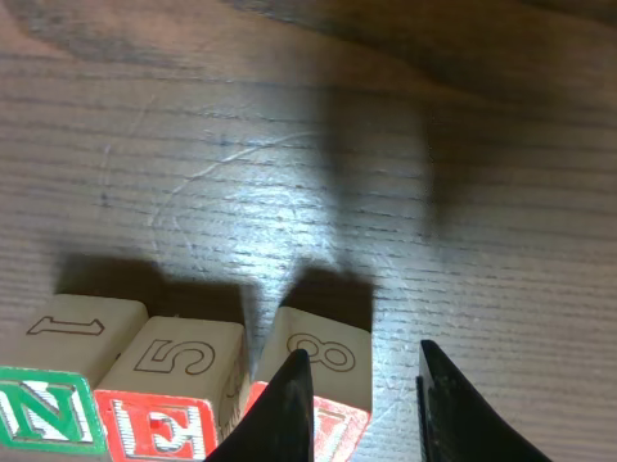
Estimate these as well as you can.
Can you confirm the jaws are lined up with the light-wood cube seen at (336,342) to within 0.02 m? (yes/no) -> Yes
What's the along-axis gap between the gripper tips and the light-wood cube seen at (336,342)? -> 0.02 m
